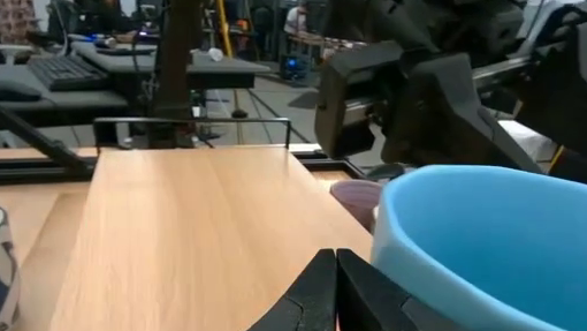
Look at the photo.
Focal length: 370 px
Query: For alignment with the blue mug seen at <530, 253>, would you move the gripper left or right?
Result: Right.
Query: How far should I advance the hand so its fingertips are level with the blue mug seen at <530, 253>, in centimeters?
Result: 2.3 cm.
